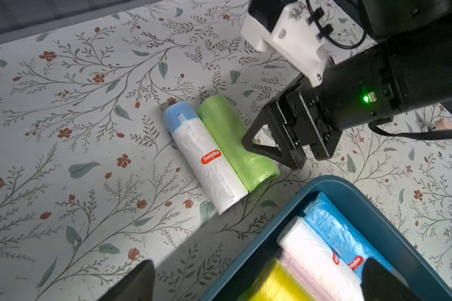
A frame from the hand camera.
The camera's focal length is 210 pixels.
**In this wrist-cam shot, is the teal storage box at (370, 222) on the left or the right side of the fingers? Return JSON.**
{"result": "right"}

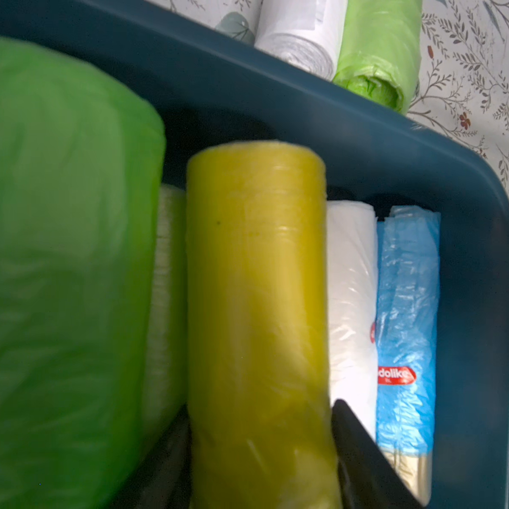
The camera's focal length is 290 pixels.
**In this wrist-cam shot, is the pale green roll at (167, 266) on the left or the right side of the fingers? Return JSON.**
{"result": "left"}

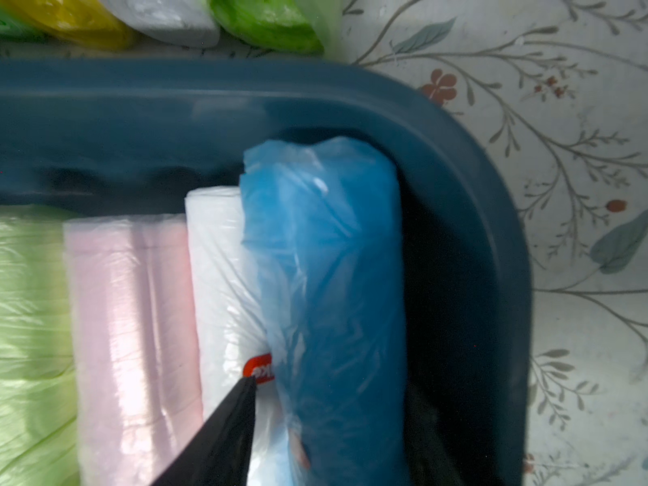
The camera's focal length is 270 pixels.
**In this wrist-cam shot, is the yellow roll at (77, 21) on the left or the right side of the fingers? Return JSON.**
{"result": "left"}

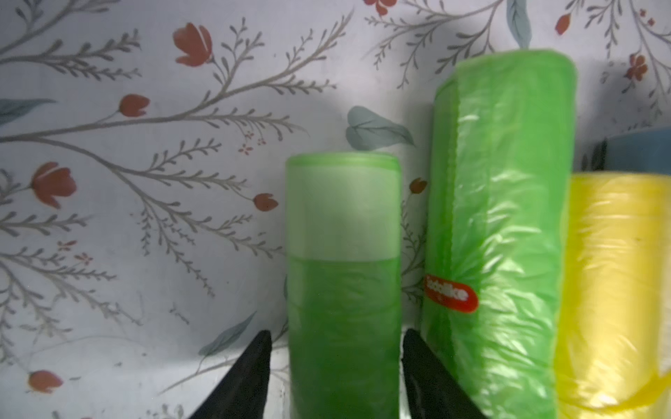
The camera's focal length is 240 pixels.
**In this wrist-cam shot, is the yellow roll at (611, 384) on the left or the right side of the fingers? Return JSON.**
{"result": "right"}

